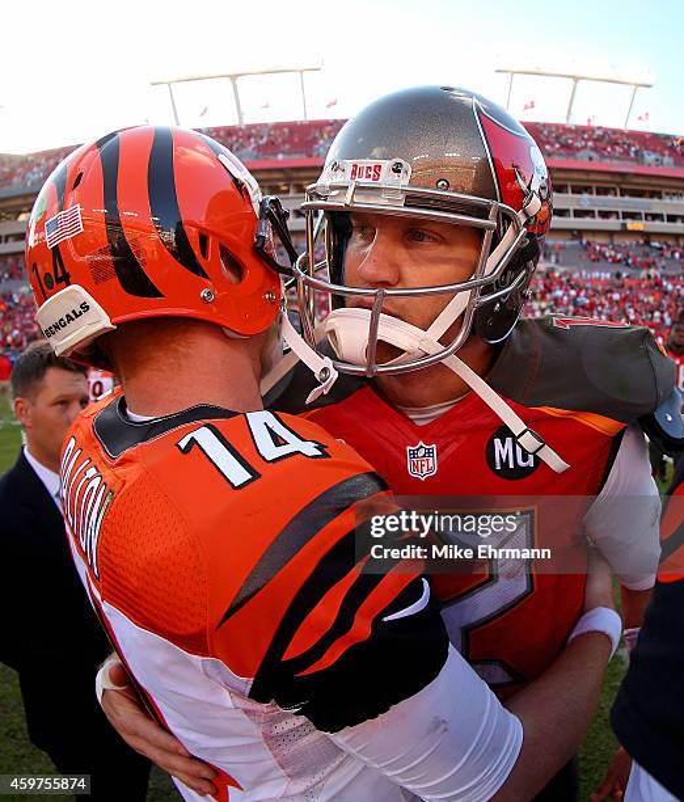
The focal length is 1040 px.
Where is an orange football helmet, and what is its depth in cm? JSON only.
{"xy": [152, 239], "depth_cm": 113.6}
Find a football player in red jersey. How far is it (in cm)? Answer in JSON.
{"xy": [456, 329], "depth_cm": 127.6}
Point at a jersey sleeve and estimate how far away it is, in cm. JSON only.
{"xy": [336, 617], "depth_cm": 93.8}
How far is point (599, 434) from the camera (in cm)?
123.0
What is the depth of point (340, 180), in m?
1.25
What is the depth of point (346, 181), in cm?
123.6
